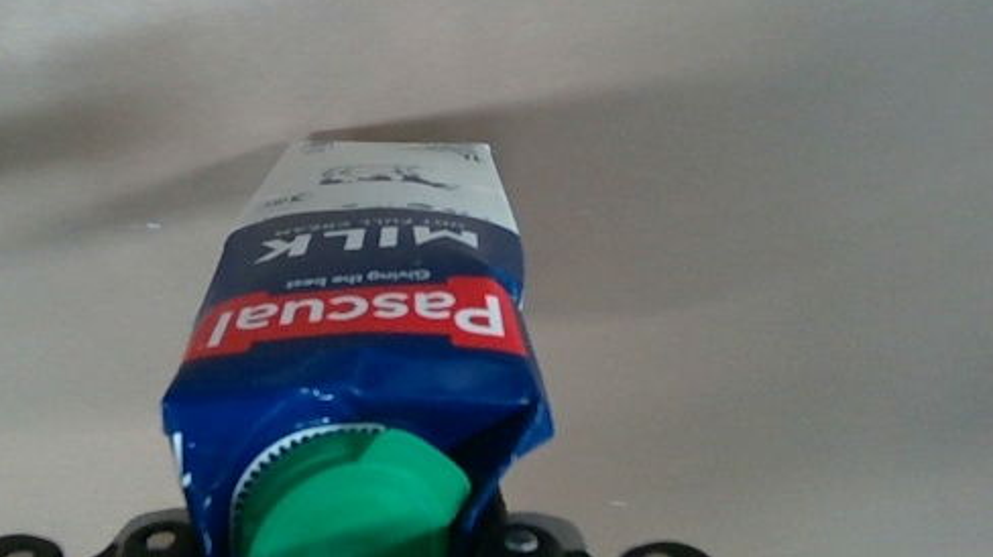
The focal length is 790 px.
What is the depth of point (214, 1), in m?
0.292
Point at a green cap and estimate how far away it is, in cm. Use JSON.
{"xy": [340, 525], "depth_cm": 10.9}
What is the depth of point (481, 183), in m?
0.228
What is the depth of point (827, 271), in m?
0.324
